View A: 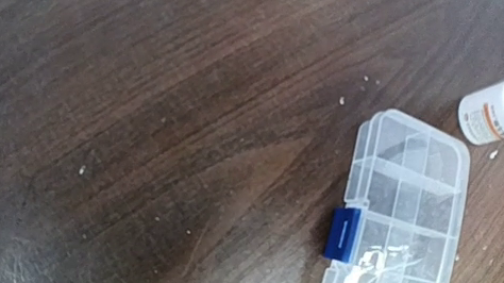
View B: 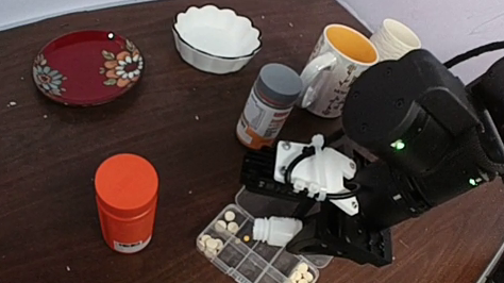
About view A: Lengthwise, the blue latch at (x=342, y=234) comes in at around 25 mm.
